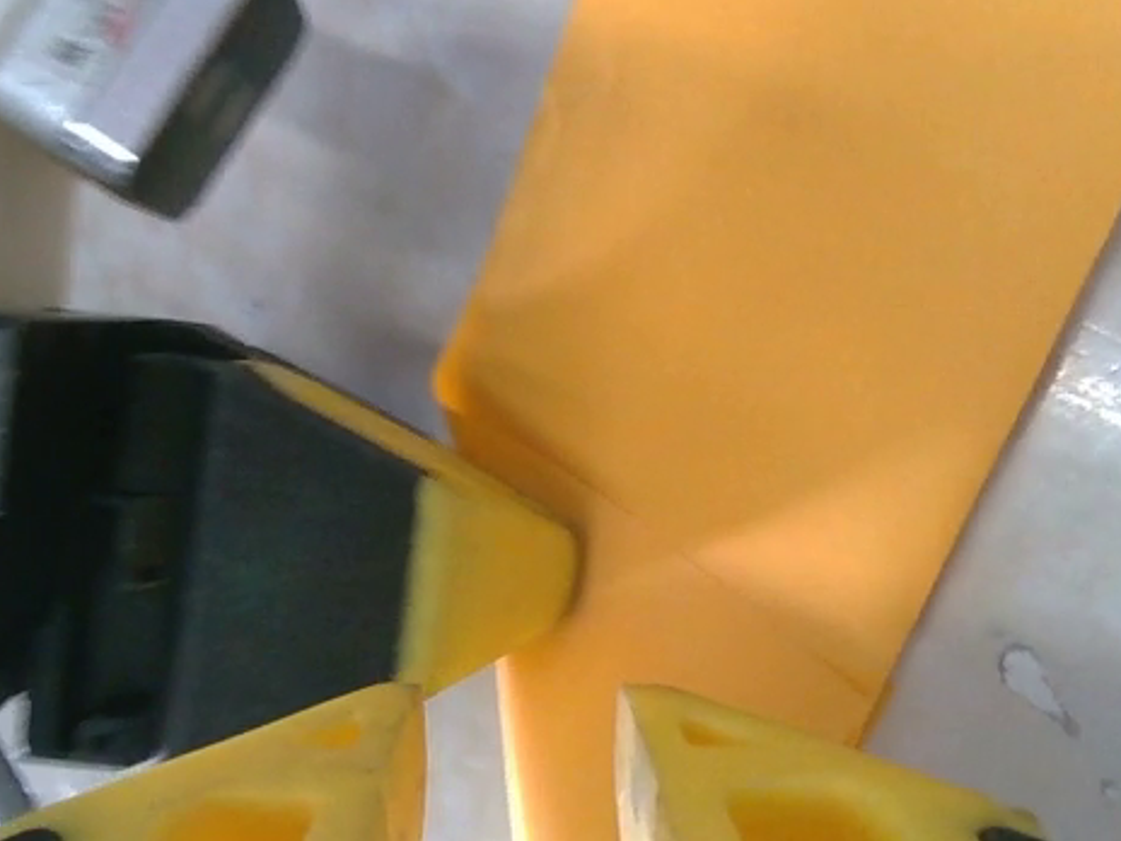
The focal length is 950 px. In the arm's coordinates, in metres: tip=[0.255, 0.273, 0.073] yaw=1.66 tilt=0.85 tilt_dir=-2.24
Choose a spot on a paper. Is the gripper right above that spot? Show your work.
Paper: at (829, 240)
Spot straight below the gripper: (792, 636)
Gap right in the picture ≈ 0.008 m
Gap up in the picture ≈ 0.059 m
Picture right, in the arm's axes = (cos(yaw), sin(yaw)) = (cos(1.66), sin(1.66)) = (-0.089, 0.996)
Picture up, in the arm's axes = (-sin(yaw), cos(yaw)) = (-0.996, -0.089)
Move = gap right × picture right + gap up × picture up = 0.008 × (-0.089, 0.996) + 0.059 × (-0.996, -0.089) = (-0.059, 0.003) m
Target = tip + move = (0.255, 0.273) + (-0.059, 0.003) = (0.196, 0.276) m
Length of the move = √((-0.059)² + 0.003²) = 0.059 m
Lined up (within 0.02 m)? 0.059 ≥ 0.02, so no
